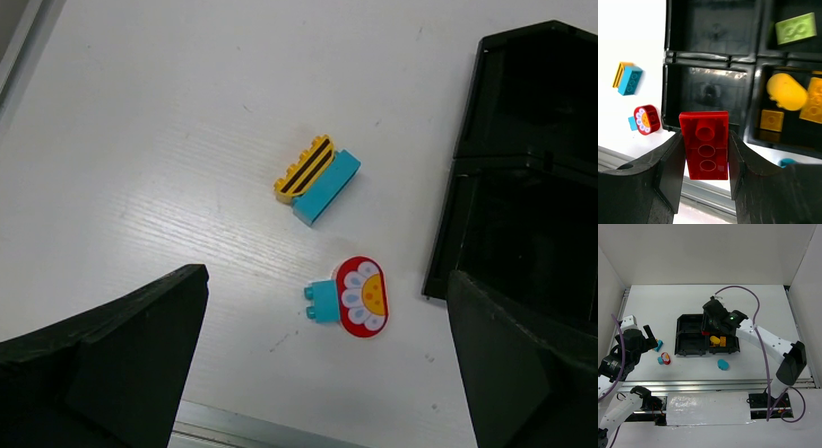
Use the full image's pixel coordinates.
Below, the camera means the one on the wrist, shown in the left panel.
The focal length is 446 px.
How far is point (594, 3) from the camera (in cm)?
45.9
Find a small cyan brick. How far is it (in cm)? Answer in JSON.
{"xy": [319, 300], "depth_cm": 34.2}
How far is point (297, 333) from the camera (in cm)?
36.7
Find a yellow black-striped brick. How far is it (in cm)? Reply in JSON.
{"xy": [303, 166], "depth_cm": 35.6}
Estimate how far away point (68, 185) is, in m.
0.357
